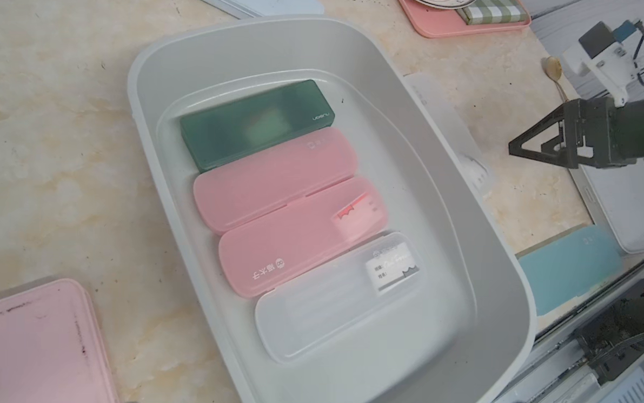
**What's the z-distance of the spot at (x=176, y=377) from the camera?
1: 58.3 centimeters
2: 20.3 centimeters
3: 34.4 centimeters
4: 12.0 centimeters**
3

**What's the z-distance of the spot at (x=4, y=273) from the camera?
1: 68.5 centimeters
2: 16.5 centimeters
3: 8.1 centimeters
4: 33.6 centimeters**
4

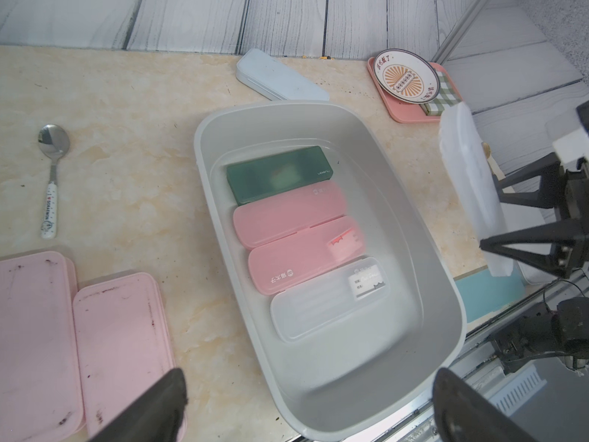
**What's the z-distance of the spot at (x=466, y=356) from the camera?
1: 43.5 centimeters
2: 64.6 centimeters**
1

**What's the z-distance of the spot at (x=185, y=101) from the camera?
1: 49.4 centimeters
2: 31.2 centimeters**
1

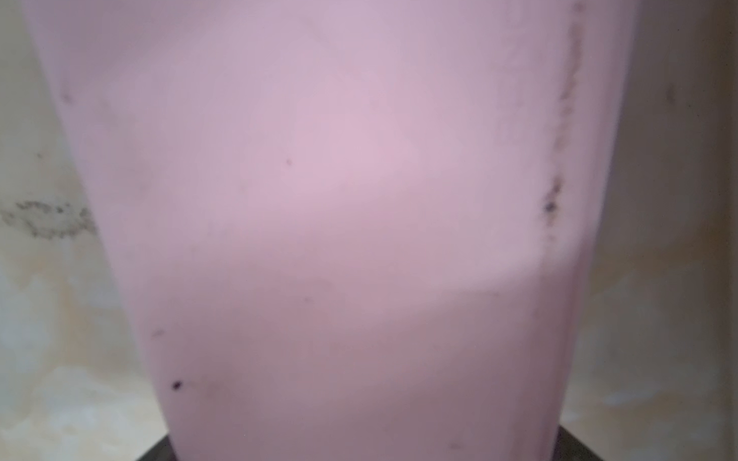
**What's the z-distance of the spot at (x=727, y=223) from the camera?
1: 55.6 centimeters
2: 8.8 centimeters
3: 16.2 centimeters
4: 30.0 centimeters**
2

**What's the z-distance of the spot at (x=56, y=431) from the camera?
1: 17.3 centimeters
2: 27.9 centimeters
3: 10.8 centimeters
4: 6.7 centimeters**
3

